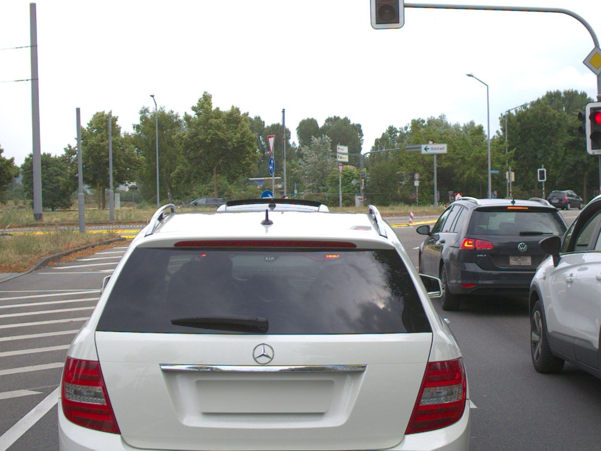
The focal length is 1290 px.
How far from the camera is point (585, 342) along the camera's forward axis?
9.50 meters

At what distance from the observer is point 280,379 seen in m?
4.81

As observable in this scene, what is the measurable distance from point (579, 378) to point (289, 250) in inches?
243

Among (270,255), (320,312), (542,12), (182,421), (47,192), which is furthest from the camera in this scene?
(47,192)

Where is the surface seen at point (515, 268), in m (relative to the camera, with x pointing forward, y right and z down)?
(15.74, 2.63, 0.52)

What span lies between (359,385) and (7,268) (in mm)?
19590

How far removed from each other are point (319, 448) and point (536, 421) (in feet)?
14.1

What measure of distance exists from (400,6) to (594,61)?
379cm

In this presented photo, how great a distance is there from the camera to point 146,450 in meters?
4.82

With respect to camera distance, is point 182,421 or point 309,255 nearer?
point 182,421

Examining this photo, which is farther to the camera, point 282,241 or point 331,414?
point 282,241

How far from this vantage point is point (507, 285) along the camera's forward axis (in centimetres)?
1579

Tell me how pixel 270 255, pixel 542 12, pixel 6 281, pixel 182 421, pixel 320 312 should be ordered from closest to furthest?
pixel 182 421 → pixel 270 255 → pixel 320 312 → pixel 6 281 → pixel 542 12

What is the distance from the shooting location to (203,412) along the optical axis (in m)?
4.75

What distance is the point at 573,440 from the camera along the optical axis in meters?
8.12

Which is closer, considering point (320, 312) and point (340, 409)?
point (340, 409)

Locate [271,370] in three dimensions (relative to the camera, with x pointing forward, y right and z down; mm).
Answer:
(4785, -107, 533)

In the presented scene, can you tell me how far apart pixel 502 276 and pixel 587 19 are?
1020cm

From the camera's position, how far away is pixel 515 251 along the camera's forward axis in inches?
622

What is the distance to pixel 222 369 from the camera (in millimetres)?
4788

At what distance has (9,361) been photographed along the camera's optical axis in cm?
1166

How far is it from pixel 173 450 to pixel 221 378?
33cm

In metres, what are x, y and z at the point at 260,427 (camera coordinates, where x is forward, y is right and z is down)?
(4.77, -0.15, 0.74)
